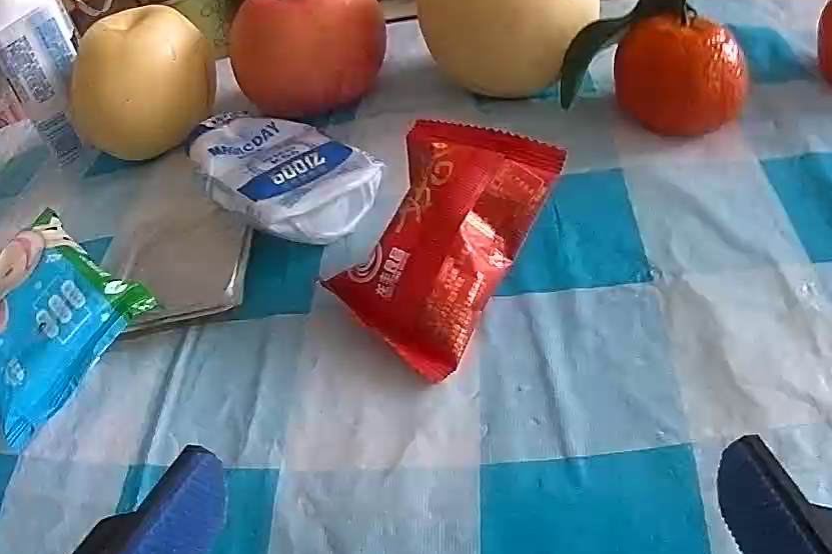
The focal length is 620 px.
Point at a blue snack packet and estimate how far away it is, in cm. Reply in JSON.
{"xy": [42, 311], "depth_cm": 18.2}
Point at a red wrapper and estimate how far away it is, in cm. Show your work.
Pixel: (477, 184)
Edges: (383, 338), (495, 131)
Size in pixels = √((495 − 383)² + (338 − 131)²) = 235 px
Real size ≈ 7.3 cm
Distance = focal length × real size ÷ size in pixels = 620 × 7.3 ÷ 235 = 19.3 cm
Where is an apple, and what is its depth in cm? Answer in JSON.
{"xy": [309, 36], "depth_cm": 24.7}
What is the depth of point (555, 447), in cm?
15.4
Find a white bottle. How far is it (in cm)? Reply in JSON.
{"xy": [26, 17], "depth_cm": 24.6}
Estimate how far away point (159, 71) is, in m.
0.25
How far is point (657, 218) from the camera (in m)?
0.20
